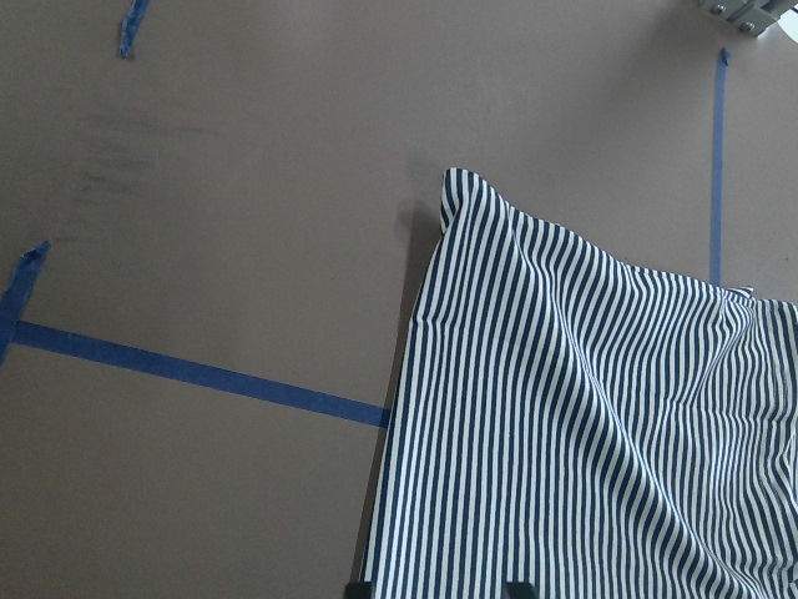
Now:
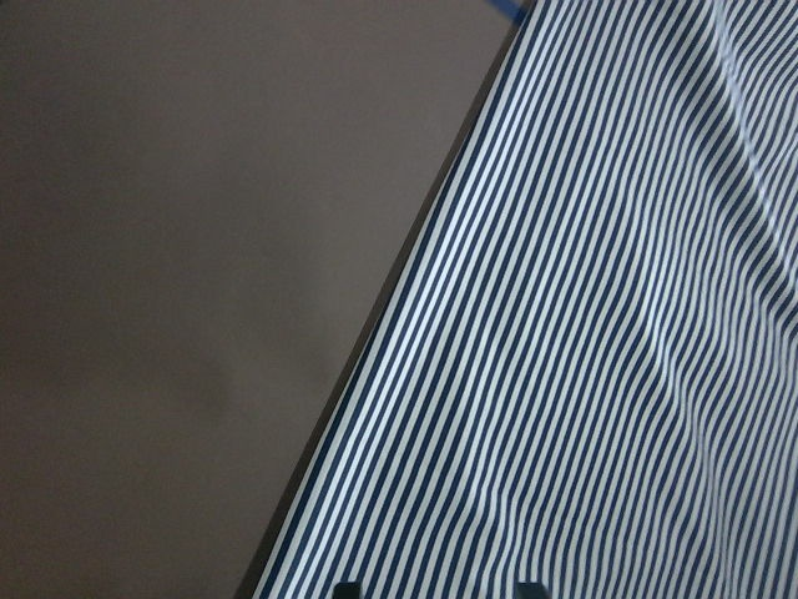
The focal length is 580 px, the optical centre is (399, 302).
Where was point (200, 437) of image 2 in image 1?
out of view
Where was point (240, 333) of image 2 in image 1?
out of view
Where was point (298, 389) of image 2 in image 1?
out of view
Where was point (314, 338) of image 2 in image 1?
out of view
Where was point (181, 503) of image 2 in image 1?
out of view
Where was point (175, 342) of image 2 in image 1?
out of view
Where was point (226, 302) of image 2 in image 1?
out of view
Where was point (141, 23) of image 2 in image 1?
out of view
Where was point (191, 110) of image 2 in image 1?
out of view
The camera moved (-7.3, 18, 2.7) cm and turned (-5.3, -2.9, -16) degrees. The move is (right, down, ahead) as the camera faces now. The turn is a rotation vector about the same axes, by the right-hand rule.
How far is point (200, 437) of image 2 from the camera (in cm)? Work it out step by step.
In image 1: out of view, so can't triangulate
Depth ≈ 21.7 cm
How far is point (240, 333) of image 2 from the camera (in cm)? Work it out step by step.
In image 1: out of view, so can't triangulate
Depth ≈ 22.3 cm
